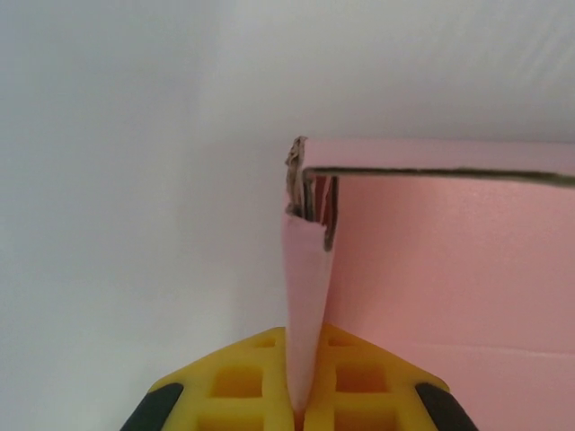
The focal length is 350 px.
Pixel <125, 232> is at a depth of 14 cm.
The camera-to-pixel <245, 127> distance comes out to 11 cm.
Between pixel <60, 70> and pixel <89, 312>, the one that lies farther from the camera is pixel <89, 312>.
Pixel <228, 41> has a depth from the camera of 11 cm.
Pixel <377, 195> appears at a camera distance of 11 cm.
